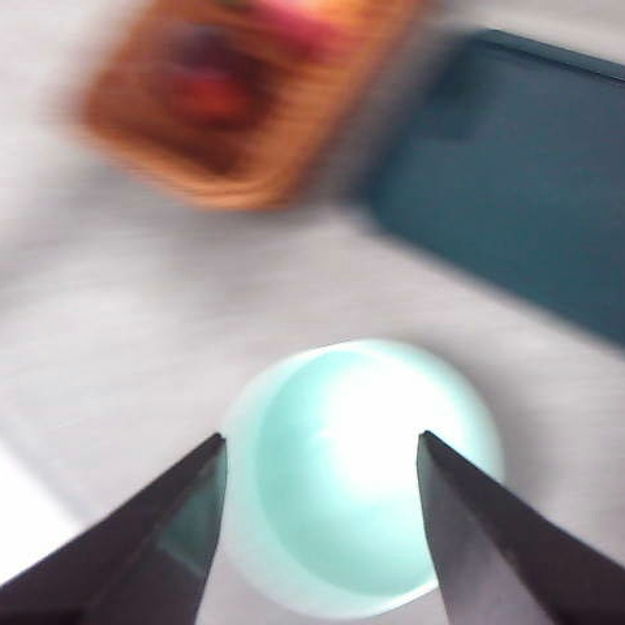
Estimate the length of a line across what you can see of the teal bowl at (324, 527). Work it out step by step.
Physical span ≈ 15.4 cm
Edge pixels: (271, 598), (424, 352)
Apparent span = √((424 − 271)² + (598 − 352)²) = 290 px
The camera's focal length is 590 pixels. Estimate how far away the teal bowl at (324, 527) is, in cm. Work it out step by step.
Depth = focal length × physical span / apparent span = 590 × 15.4 / 290 = 31.3 cm
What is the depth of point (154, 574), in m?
0.083
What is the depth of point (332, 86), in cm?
34.5
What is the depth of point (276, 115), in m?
0.412
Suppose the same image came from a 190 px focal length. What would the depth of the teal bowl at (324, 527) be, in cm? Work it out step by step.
Depth = focal length × physical span / apparent span = 190 × 15.4 / 290 = 10.1 cm
